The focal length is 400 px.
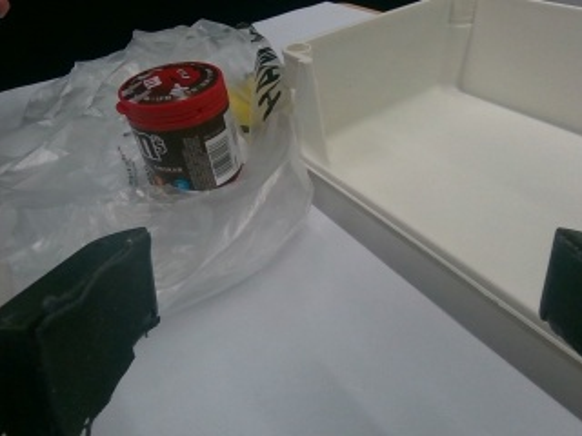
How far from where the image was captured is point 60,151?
10.11 inches

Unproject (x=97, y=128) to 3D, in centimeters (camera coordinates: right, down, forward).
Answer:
(-14.5, -6.8, 30.5)

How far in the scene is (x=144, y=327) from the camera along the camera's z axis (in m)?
0.08

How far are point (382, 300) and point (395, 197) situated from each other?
8.1 centimetres

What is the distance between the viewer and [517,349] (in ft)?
0.57

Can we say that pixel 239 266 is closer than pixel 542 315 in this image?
No

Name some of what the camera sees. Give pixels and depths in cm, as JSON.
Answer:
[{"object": "jar", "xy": [180, 126], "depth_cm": 23.2}, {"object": "bin", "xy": [510, 182], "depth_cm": 25.5}]

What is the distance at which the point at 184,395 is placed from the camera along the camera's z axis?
0.18 metres

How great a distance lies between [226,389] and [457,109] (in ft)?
0.94

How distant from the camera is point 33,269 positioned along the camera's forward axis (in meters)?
0.21

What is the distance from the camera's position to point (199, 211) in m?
0.22

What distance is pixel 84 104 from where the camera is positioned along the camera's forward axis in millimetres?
352

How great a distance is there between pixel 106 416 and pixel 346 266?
0.13 m

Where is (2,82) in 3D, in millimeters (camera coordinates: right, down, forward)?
(-345, -163, 490)

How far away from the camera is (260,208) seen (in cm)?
19.4

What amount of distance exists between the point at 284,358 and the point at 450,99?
27.6cm

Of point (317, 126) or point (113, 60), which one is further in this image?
point (113, 60)

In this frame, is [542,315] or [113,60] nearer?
[542,315]
